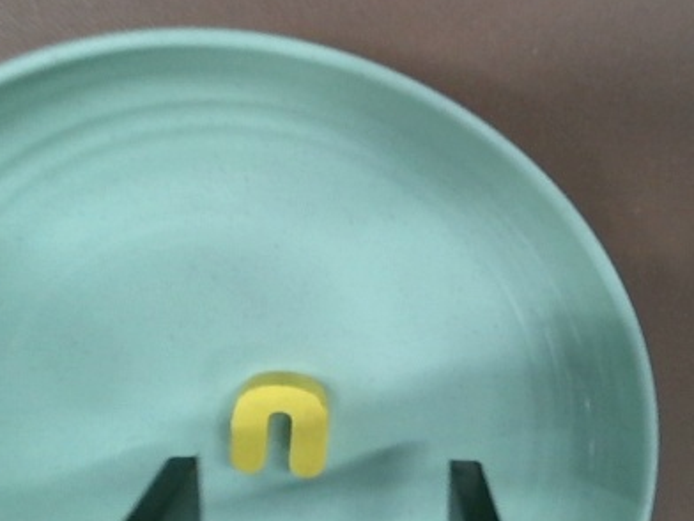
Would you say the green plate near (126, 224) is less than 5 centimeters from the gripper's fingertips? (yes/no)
no
